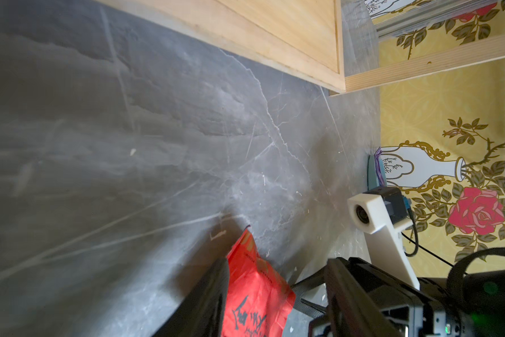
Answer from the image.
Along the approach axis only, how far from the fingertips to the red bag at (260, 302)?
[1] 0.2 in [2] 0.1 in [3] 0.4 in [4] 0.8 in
4
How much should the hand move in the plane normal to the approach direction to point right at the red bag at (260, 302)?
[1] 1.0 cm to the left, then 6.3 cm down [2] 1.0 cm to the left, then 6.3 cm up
1
